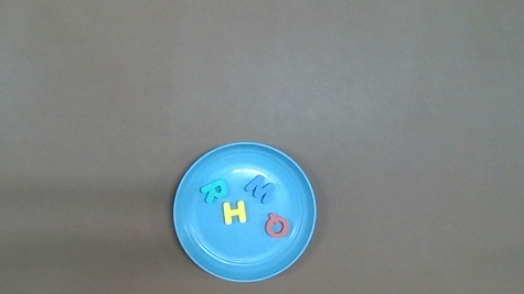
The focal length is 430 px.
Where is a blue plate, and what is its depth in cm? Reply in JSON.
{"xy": [245, 211], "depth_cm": 61.3}
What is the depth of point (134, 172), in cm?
60.8
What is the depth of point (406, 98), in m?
0.602
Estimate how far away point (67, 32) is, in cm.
58.4
